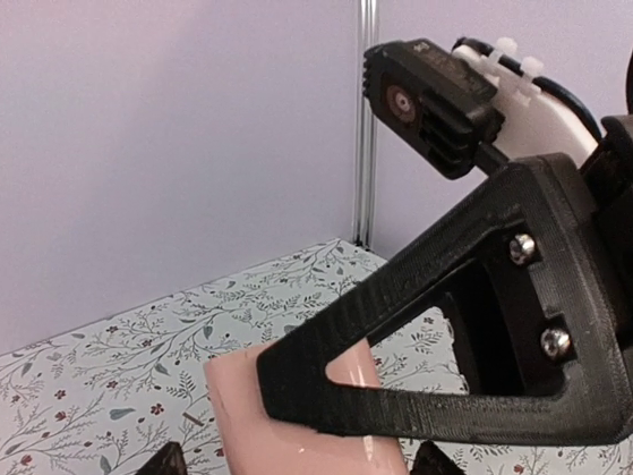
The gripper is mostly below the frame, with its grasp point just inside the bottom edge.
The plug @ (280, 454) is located 18 mm from the end effector's fingertips.
